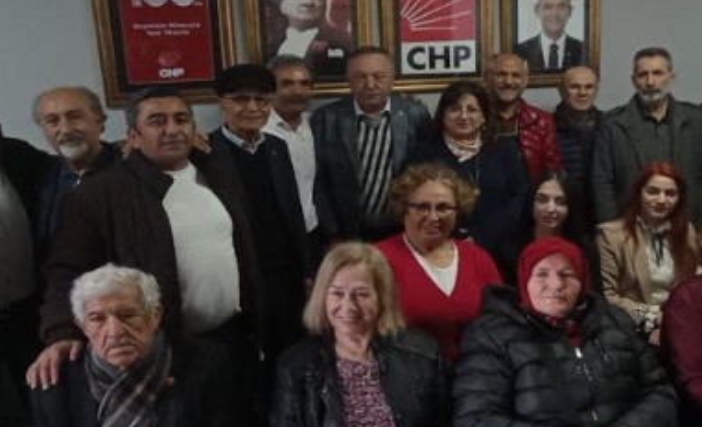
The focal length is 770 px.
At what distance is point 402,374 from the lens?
81.3 inches

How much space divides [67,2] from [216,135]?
4.51ft

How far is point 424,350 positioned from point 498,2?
2891mm

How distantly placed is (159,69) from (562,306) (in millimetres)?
2674

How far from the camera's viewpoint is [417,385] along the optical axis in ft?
6.77

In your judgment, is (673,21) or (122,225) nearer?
(122,225)

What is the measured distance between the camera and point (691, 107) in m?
3.63

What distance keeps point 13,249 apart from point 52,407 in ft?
3.40

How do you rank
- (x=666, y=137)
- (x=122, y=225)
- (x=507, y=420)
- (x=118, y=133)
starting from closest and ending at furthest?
(x=507, y=420), (x=122, y=225), (x=666, y=137), (x=118, y=133)

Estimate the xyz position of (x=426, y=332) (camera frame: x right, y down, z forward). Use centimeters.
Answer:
(23, 36, 230)

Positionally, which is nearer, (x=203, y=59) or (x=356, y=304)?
(x=356, y=304)

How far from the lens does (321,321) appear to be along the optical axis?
213 cm

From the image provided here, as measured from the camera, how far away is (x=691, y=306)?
82.3 inches

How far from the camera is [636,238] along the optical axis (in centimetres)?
269

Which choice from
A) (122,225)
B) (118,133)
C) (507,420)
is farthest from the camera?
(118,133)

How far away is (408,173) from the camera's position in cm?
265

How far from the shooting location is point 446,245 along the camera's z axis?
2584 mm

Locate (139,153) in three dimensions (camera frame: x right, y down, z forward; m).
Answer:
(-0.63, -0.17, 2.54)

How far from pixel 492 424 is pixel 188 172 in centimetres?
129

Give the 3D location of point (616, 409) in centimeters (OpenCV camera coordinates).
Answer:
(72, 53, 198)

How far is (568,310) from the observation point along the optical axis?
204 cm

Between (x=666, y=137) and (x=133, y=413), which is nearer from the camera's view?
(x=133, y=413)

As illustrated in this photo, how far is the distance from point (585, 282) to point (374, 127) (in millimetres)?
1564
